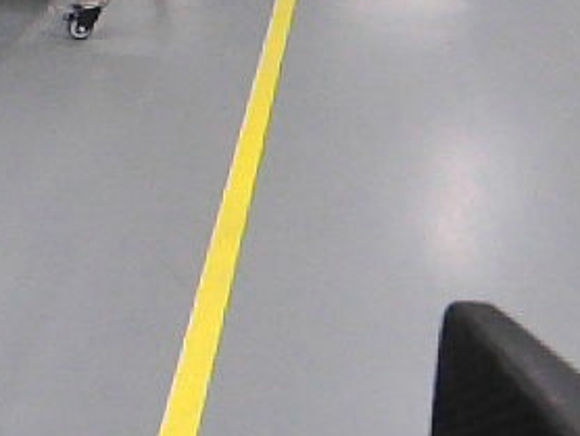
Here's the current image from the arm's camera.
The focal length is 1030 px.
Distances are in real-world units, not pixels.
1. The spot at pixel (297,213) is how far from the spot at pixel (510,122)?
roughly 2 ft
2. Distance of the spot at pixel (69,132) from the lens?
Around 7 ft.
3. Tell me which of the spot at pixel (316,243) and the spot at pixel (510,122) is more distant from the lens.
Looks like the spot at pixel (510,122).
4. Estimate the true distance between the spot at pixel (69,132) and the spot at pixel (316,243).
2 ft or so.
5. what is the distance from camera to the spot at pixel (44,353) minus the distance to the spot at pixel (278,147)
Depth difference is -2 ft.
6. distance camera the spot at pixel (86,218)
I'd say 6 ft.
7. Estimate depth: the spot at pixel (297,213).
About 7 ft.
